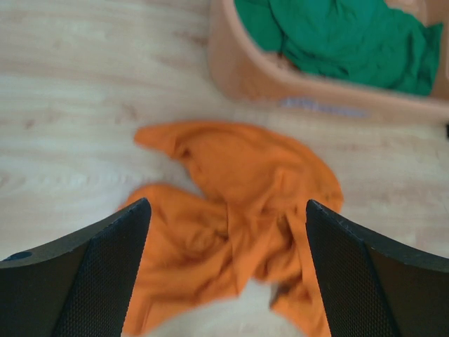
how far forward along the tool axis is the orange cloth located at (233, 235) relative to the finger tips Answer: The orange cloth located at (233, 235) is 8.1 centimeters ahead.
